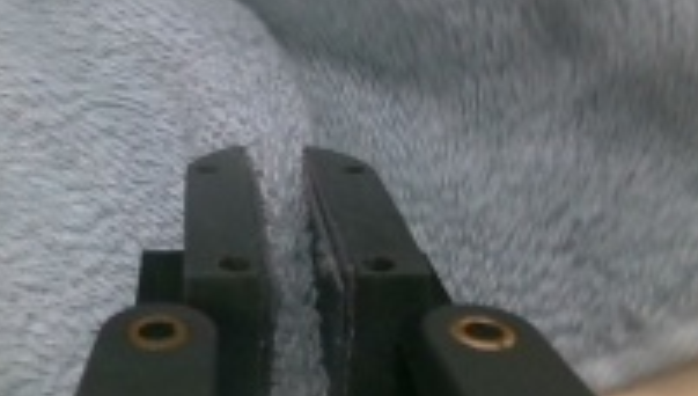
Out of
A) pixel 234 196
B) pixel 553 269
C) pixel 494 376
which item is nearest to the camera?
pixel 494 376

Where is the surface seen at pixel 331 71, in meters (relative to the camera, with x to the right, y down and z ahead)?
(-0.004, -0.027, 0.163)

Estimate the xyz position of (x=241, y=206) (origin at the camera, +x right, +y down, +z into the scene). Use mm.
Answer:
(-14, 1, 97)

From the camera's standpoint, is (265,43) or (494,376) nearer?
(494,376)

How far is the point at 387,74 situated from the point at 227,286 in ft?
0.302

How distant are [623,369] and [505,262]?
0.080 feet

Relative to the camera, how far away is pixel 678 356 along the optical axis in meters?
0.131

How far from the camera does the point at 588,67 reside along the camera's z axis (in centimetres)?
15.5

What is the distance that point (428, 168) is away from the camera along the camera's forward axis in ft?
0.495

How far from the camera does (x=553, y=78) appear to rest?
156mm

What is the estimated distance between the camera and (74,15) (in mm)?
162

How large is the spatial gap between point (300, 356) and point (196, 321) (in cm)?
3.5

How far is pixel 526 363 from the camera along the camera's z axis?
2.90 inches

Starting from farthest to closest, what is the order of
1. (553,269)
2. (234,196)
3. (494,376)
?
(553,269) → (234,196) → (494,376)

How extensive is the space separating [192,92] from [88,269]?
0.044m

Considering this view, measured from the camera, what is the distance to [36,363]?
0.370 feet

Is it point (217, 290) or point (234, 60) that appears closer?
point (217, 290)

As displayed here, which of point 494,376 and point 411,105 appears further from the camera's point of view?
point 411,105

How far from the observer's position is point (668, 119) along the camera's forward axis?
0.152 m

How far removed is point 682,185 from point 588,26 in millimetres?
34

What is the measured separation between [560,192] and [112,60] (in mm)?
93

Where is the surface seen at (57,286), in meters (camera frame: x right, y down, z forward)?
(-0.050, 0.015, 0.123)

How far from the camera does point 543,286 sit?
136 mm
